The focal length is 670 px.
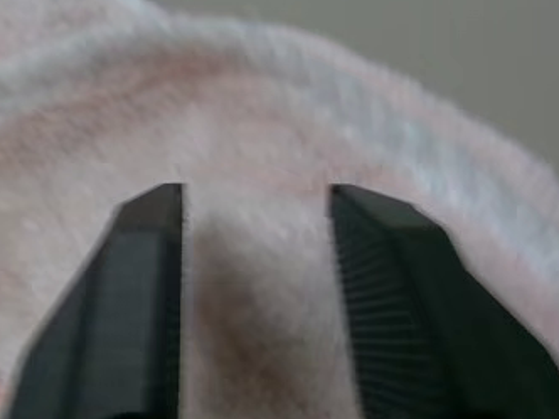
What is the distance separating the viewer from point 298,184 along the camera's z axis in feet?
0.419

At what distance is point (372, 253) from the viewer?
86mm

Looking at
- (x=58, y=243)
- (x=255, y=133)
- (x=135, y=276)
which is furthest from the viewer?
(x=255, y=133)

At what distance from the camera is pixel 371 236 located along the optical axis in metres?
0.087

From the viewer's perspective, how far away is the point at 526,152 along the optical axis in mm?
168

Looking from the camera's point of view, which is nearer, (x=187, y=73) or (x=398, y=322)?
(x=398, y=322)

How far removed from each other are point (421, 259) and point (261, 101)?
0.266 feet

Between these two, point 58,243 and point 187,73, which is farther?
point 187,73

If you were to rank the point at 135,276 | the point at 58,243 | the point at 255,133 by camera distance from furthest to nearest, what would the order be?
1. the point at 255,133
2. the point at 58,243
3. the point at 135,276

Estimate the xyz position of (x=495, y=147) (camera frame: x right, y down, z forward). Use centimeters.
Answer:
(5.1, -1.5, 16.5)

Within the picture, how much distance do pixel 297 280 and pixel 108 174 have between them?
0.125ft

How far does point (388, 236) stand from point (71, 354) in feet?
0.128

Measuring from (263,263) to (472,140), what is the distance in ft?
0.242

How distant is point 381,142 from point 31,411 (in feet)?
0.365

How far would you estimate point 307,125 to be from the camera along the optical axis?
0.500 ft

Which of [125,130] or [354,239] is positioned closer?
[354,239]

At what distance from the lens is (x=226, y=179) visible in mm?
126

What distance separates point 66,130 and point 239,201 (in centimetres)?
3.7

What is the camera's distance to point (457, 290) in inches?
2.97

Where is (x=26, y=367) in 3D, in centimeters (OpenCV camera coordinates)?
(-2.5, 1.6, 6.6)

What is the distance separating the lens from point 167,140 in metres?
0.136

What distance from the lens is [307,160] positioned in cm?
14.7

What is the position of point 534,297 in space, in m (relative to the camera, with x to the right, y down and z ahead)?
(0.052, 0.018, 0.148)
